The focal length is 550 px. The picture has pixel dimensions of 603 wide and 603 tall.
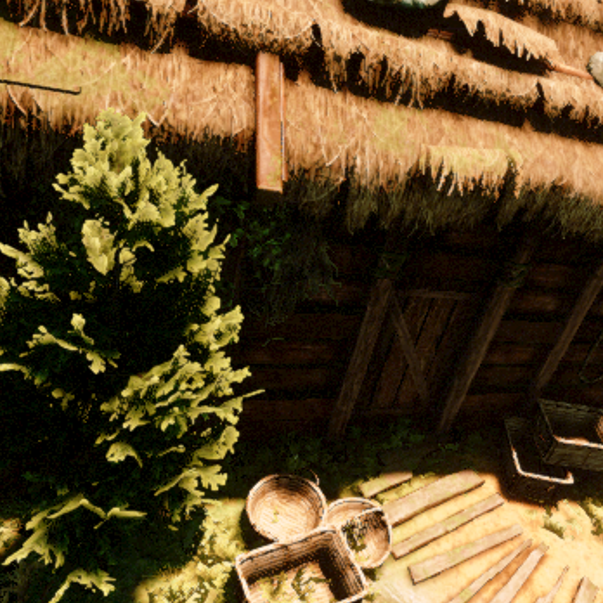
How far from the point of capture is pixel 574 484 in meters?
6.50

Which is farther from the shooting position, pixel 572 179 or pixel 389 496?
pixel 389 496

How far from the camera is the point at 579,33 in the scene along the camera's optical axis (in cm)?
502

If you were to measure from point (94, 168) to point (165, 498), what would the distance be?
270 centimetres

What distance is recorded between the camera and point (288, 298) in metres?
5.13

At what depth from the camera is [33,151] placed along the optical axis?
3665 millimetres

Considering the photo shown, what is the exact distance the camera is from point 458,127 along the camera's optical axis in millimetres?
4411

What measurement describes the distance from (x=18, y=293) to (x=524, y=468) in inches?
228

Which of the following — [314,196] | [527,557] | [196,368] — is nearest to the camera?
[196,368]

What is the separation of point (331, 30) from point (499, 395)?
4.67m

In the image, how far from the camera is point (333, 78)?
4100 millimetres

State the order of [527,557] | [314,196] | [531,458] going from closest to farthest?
[314,196]
[527,557]
[531,458]

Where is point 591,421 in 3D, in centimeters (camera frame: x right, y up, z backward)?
(362, -150, -650)

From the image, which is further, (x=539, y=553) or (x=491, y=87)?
(x=539, y=553)

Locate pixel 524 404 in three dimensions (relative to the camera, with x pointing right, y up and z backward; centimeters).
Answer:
(286, -131, -679)

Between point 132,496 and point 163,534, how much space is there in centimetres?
207

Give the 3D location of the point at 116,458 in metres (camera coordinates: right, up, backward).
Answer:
(-0.93, -0.80, -3.08)

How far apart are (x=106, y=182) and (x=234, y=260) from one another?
2073mm

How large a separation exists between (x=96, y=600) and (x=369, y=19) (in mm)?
5028

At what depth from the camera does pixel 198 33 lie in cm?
395

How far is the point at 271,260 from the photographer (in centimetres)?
479

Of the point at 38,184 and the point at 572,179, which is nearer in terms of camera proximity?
the point at 38,184

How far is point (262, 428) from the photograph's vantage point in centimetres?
614
